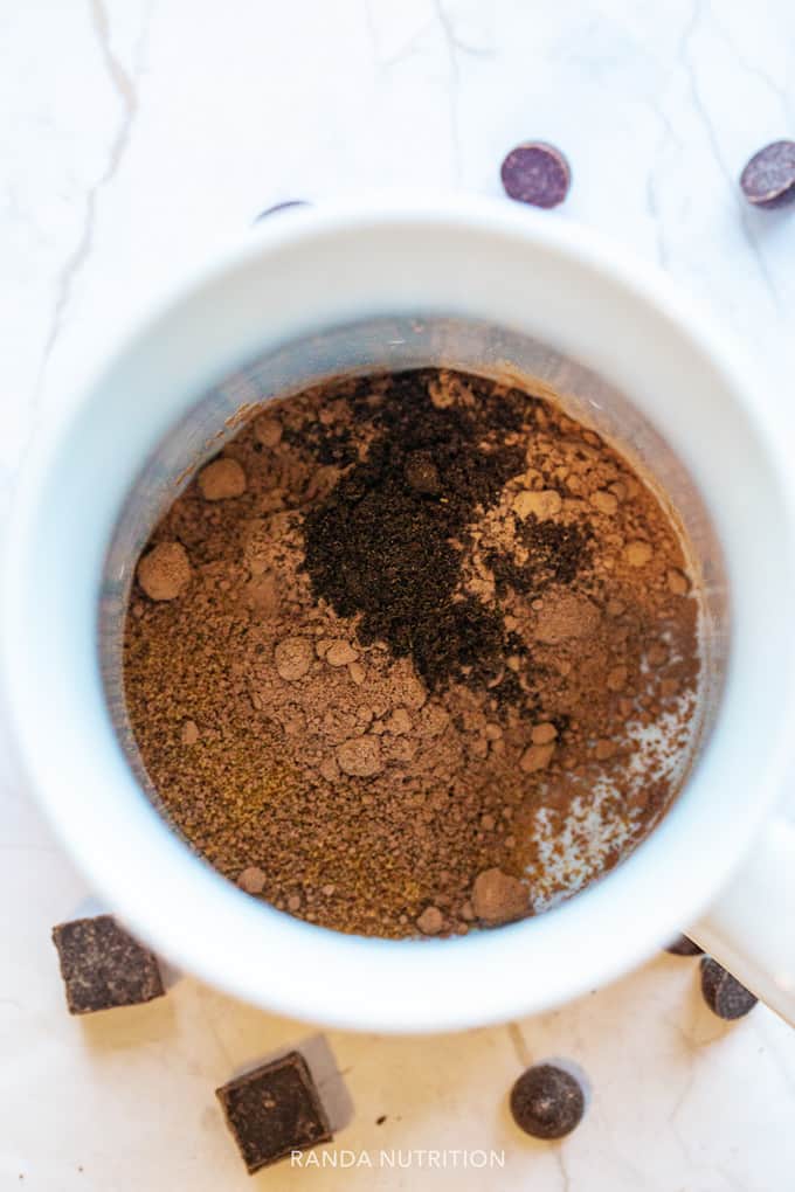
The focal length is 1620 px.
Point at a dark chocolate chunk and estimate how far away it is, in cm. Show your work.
Position in the image: (274, 1111)
Edges: (244, 1161), (305, 1061)
Span in pixels = sqrt((305 - 244)^2 + (1161 - 1061)^2) = 117 px
Real span: about 1.7 cm
Distance = focal length * real span / span in pixels = 1620 * 1.7 / 117 = 23.5 cm
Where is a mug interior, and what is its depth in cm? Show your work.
Position in the image: (405, 355)
Edges: (151, 456), (699, 493)
Span in pixels = sqrt((699 - 151)^2 + (493 - 456)^2) = 549 px
Real span: about 6.8 cm
Distance = focal length * real span / span in pixels = 1620 * 6.8 / 549 = 20.1 cm
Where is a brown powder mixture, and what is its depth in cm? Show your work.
Position in the image: (412, 656)
Edges: (130, 699), (692, 612)
Span in pixels = sqrt((692 - 130)^2 + (699 - 612)^2) = 569 px
Real span: about 7.2 cm
Distance = focal length * real span / span in pixels = 1620 * 7.2 / 569 = 20.5 cm
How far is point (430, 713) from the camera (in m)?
0.204
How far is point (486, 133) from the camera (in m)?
0.237
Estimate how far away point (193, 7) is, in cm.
23.6
